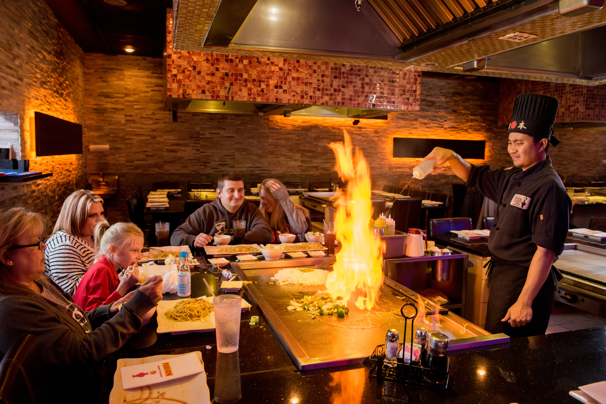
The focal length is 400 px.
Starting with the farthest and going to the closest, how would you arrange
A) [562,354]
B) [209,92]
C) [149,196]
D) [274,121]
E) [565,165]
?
1. [565,165]
2. [274,121]
3. [149,196]
4. [209,92]
5. [562,354]

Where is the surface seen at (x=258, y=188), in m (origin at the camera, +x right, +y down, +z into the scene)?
(-0.72, -0.22, 6.56)

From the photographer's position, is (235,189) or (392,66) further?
(235,189)

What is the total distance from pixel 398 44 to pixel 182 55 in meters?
4.40

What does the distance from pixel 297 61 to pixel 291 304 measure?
16.7 feet

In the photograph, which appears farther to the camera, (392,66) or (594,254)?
(594,254)

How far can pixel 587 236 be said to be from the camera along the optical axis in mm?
3824

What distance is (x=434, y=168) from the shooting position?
2660 millimetres

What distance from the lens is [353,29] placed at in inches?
71.4

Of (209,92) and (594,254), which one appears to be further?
(209,92)

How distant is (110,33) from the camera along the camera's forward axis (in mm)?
6797

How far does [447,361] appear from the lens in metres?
1.26

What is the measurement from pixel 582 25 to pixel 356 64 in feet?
3.94

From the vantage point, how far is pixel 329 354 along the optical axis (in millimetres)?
1479

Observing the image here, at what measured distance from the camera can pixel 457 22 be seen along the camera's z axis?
1.50 m

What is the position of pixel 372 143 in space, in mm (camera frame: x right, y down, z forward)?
(1753, -1468, 10133)

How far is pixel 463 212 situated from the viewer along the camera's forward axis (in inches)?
317

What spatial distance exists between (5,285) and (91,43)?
24.5ft

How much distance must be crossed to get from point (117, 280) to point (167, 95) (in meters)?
4.09

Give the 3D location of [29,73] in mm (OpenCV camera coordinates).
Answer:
(-3338, -1566, 4910)

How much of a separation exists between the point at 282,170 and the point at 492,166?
5.92 m

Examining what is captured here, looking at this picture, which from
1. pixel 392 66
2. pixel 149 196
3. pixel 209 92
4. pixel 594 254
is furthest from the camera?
pixel 149 196

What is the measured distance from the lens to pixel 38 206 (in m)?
5.09
